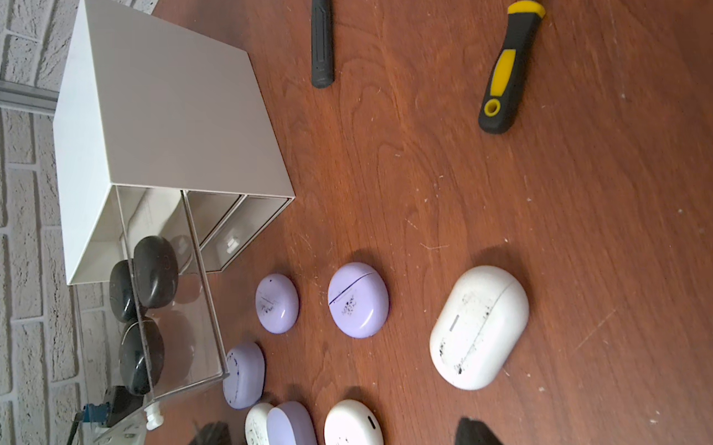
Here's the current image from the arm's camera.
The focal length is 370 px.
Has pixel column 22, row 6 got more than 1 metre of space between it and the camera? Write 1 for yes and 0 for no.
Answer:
0
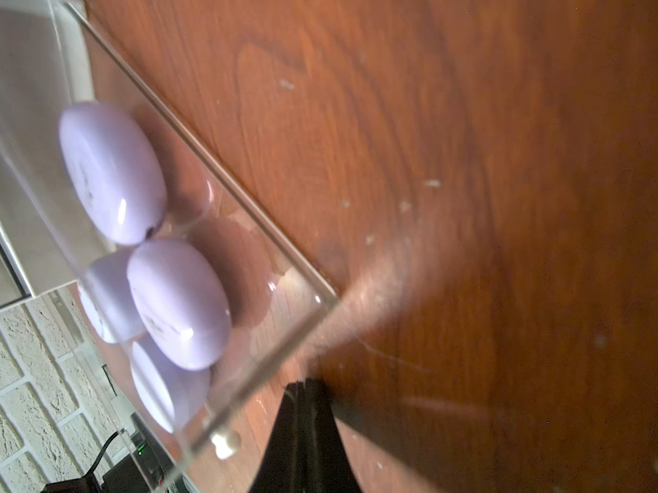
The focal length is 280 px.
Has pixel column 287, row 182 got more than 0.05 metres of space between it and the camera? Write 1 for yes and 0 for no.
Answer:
1
